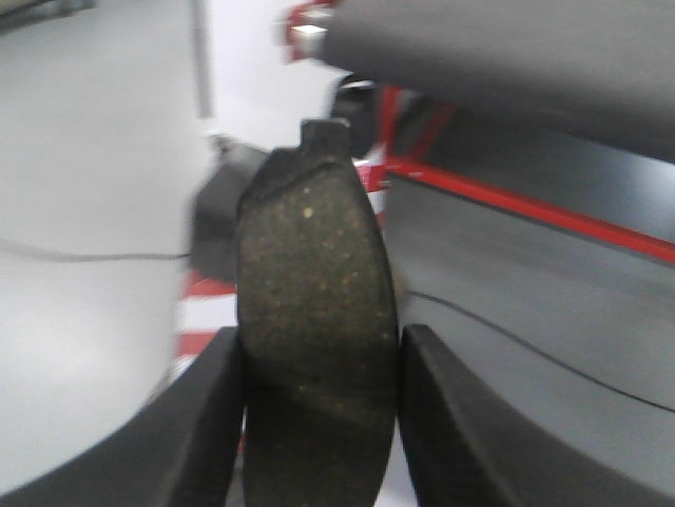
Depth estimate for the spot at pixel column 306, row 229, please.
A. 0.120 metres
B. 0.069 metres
A.
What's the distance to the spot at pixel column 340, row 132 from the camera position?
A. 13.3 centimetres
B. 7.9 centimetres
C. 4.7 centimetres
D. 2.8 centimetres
A.
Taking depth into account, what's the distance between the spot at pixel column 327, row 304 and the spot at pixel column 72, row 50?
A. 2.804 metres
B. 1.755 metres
A.
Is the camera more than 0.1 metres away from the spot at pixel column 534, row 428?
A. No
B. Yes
A.
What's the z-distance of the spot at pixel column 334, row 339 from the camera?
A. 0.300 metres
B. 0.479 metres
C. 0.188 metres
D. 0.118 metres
D.
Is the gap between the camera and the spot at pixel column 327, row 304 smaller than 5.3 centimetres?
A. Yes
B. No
B.
